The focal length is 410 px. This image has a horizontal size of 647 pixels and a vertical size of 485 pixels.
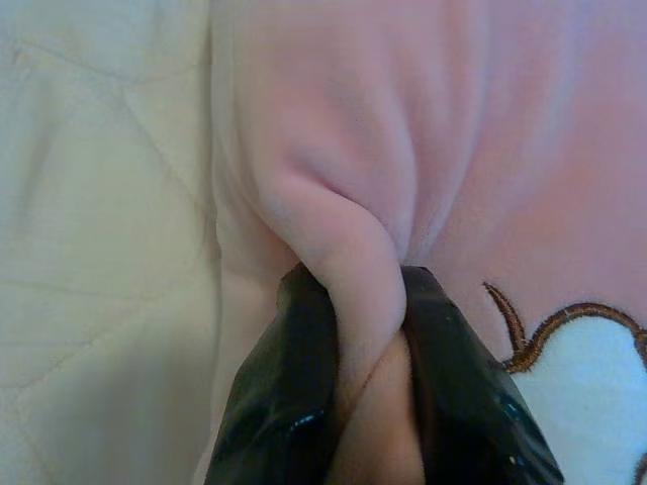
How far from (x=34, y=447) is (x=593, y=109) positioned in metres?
0.176

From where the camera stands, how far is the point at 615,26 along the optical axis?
9.6cm

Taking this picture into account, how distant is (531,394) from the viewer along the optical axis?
85 millimetres

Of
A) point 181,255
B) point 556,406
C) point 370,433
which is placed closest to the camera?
point 370,433

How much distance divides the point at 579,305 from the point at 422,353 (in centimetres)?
5.2

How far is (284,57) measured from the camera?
3.31 inches

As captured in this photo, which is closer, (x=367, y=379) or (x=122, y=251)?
(x=367, y=379)

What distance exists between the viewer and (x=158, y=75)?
0.185 m

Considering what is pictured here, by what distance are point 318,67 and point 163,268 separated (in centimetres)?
9.4

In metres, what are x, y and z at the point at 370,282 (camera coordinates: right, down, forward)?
(0.007, 0.007, 0.069)

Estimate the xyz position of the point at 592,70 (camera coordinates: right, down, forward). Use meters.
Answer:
(0.063, -0.041, 0.096)

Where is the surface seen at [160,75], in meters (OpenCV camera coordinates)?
(-0.075, -0.077, 0.185)

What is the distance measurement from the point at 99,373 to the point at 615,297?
0.145 meters

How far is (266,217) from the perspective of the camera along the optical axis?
85 mm

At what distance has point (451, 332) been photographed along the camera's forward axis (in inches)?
2.53

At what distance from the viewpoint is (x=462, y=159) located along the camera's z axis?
89 mm

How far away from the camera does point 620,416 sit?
85 millimetres

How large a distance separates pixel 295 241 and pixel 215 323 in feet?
0.237

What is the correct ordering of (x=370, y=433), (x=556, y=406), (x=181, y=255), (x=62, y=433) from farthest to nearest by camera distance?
(x=181, y=255) > (x=62, y=433) > (x=556, y=406) > (x=370, y=433)

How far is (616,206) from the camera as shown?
0.311 ft

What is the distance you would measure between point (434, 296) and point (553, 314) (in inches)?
1.56

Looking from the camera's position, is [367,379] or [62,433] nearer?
[367,379]

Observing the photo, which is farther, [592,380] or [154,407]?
[154,407]
